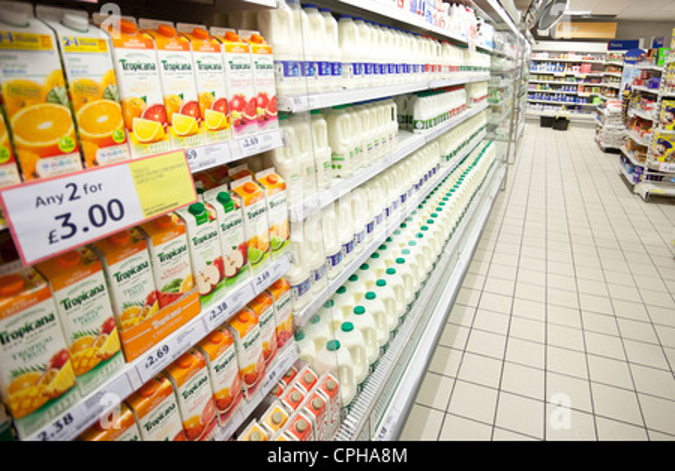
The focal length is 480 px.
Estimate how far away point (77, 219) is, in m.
0.68
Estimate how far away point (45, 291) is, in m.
0.69
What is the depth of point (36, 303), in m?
0.68
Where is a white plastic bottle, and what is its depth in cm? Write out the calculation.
Location: (315, 254)
Endpoints: (312, 215), (318, 294)
Apparent span = √((318 − 312)² + (294 − 215)²) = 79 px
Actual span ≈ 21.0 cm
Depth = focal length × actual span ÷ apparent span = 480 × 21.0 ÷ 79 = 127.6 cm
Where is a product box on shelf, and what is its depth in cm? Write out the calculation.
Location: (90, 86)
Endpoints: (68, 9), (113, 162)
Apparent span = √((113 − 68)² + (162 − 9)²) = 159 px
Actual span ≈ 24.1 cm
Depth = focal length × actual span ÷ apparent span = 480 × 24.1 ÷ 159 = 72.8 cm
